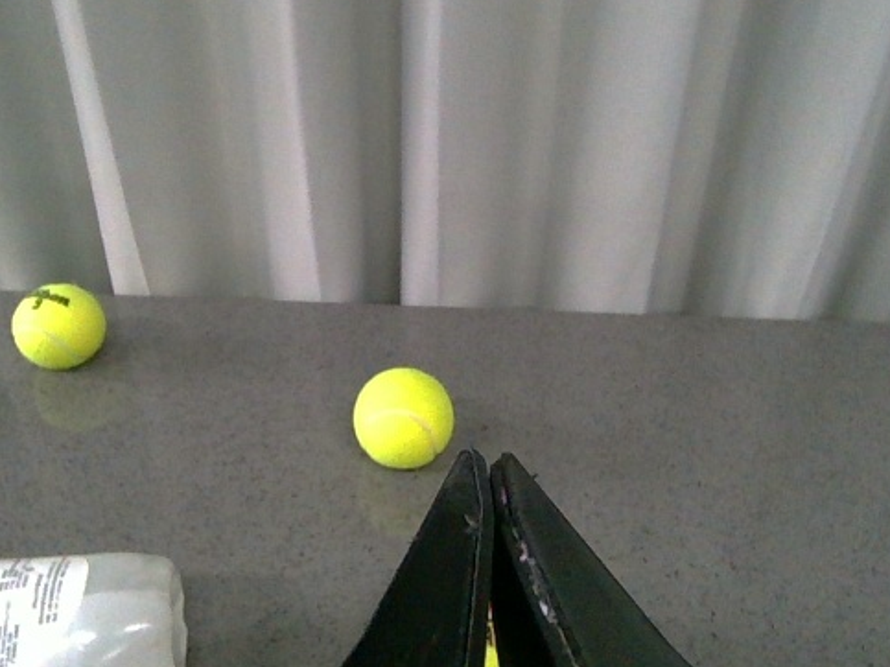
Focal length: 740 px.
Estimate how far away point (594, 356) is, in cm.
63.1
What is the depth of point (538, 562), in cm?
7.6
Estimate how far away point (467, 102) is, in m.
0.598
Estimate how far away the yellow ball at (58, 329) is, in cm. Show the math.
True size: about 6.8 cm
Opposite edges: (58, 284), (58, 369)
Size in pixels = 369 - 284 = 85 px
Distance = focal length * true size / size in pixels = 740 * 6.8 / 85 = 59.2 cm
